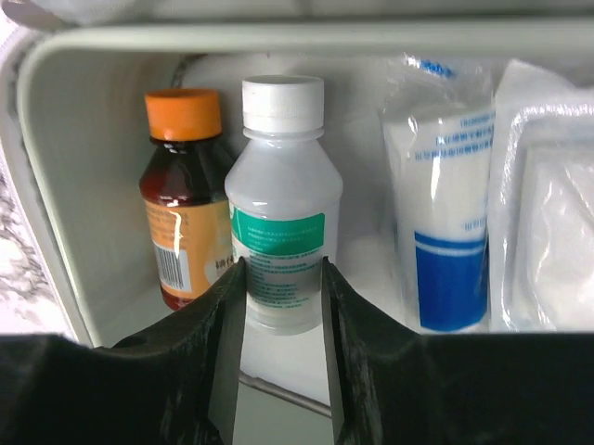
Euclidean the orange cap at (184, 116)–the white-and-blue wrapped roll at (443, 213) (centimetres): 10.0
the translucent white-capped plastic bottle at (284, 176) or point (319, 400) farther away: point (319, 400)
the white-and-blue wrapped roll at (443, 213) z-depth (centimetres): 12.1
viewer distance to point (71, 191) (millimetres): 139
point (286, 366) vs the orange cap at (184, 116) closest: orange cap at (184, 116)
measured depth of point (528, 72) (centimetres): 10.4
